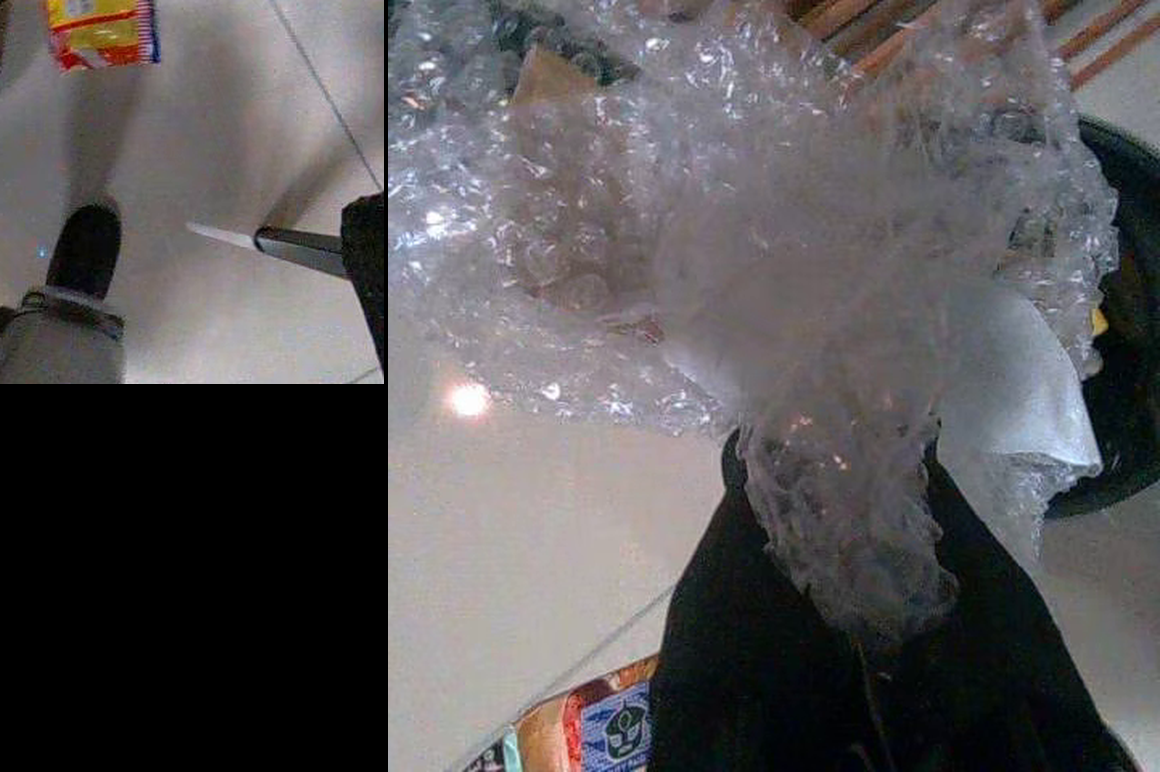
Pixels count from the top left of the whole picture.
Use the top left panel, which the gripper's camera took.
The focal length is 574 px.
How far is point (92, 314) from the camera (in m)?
0.327
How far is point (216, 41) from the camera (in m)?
0.619
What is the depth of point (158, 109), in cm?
61.5
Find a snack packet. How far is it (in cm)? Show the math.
Location: (98, 17)
Endpoints: (48, 26), (153, 15)
Size in the image = sqrt((153 - 48)**2 + (26 - 15)**2) = 106 px
True size ~ 11.1 cm
Distance from the camera = focal length * true size / size in the image = 574 * 11.1 / 106 = 60.1 cm
